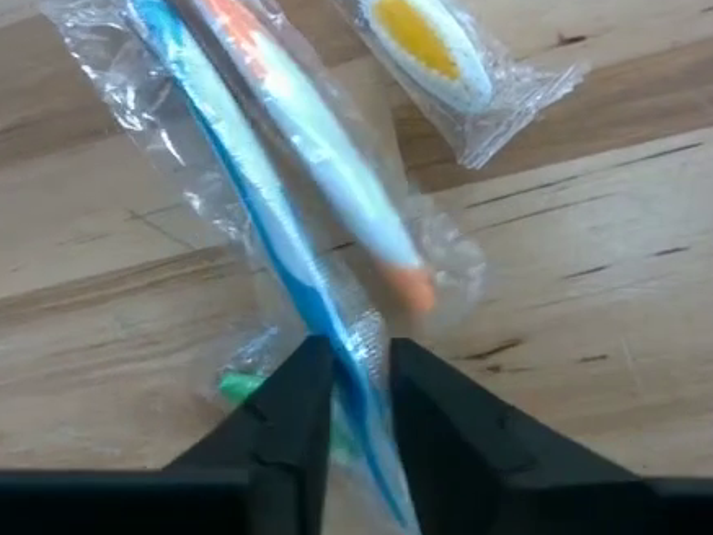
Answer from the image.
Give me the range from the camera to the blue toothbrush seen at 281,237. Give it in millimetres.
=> Somewhere near 104 millimetres.
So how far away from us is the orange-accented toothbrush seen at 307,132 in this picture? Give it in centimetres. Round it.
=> 11 centimetres, roughly.
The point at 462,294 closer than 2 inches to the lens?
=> no
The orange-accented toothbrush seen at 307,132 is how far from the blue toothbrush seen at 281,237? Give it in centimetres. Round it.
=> It's about 2 centimetres.
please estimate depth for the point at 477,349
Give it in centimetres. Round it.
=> Looks like 12 centimetres.
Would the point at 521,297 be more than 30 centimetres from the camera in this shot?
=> no
